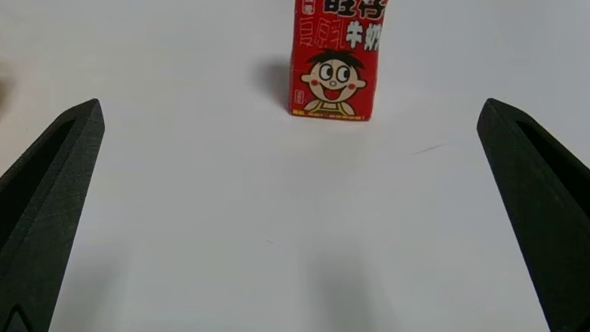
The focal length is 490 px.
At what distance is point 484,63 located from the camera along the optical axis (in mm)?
360

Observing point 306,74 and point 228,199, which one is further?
point 306,74

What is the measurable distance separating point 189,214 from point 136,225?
0.088ft

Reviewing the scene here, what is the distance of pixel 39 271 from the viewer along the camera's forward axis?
3.13 inches

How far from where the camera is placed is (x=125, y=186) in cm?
25.6

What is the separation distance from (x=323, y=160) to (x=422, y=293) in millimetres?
90

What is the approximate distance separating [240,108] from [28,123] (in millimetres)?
132

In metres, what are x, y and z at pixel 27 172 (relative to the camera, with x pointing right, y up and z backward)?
(-0.050, -0.001, -0.086)

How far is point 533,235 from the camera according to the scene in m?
0.098

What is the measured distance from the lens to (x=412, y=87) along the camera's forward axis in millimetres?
334

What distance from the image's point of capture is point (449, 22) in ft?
1.315

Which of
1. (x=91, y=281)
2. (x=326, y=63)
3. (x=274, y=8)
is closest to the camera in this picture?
(x=91, y=281)

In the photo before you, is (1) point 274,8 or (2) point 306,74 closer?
(2) point 306,74

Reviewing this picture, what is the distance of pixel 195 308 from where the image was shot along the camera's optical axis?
8.35 inches

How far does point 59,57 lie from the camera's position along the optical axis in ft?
1.104

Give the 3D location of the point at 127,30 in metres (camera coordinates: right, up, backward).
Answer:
(-0.132, 0.106, -0.368)

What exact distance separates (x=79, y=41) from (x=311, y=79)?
19.1cm

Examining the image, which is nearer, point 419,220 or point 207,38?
point 419,220

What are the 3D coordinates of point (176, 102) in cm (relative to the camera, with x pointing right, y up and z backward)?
(-7.7, 4.1, -30.9)

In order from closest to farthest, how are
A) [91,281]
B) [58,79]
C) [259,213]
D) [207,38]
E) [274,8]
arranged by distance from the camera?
[91,281] < [259,213] < [58,79] < [207,38] < [274,8]

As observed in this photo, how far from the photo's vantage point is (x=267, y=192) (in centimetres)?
26.2

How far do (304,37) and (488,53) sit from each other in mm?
170

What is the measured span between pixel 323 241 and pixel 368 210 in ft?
0.104
